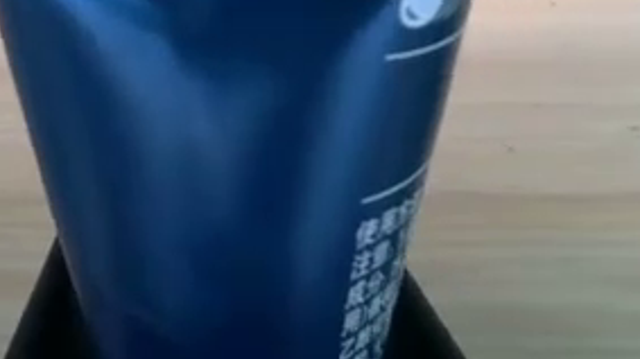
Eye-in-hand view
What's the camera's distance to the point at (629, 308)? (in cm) 22.7 cm
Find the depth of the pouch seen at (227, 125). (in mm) 50 mm
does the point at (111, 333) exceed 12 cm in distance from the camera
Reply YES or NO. NO
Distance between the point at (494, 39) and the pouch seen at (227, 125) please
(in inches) 13.3 in
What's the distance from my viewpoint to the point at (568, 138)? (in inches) 11.8 in
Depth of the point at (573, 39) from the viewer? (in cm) 37.4 cm
